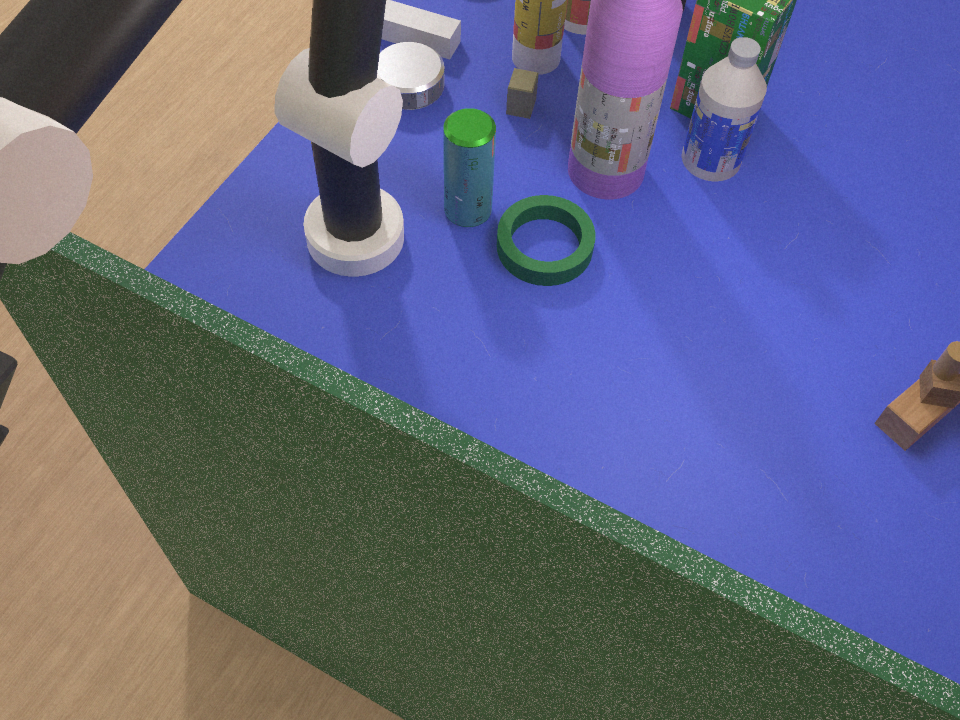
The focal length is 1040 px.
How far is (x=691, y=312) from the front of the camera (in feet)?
3.596

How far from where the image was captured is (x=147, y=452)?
109.8cm

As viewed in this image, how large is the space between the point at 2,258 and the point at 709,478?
66.8 centimetres

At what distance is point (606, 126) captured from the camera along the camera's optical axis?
3.541ft

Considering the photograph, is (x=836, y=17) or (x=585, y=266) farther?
(x=836, y=17)

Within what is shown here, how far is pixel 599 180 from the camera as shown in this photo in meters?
1.149

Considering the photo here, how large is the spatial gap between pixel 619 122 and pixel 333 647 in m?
0.780

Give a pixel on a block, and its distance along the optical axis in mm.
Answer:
(938, 388), 976 mm

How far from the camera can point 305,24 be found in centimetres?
230.2

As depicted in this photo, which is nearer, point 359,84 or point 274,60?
point 359,84

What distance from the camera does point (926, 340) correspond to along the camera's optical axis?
1.085 meters

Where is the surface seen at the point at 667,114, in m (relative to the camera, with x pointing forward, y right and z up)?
(1.244, 0.223, 0.292)

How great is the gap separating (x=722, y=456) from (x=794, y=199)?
0.345 metres

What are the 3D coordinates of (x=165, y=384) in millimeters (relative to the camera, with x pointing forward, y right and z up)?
(892, -269, -21)

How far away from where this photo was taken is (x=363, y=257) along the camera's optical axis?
1083 millimetres

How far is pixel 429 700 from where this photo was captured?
134.1 cm

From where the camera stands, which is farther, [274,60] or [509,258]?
[274,60]

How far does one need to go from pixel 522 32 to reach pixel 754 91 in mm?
293
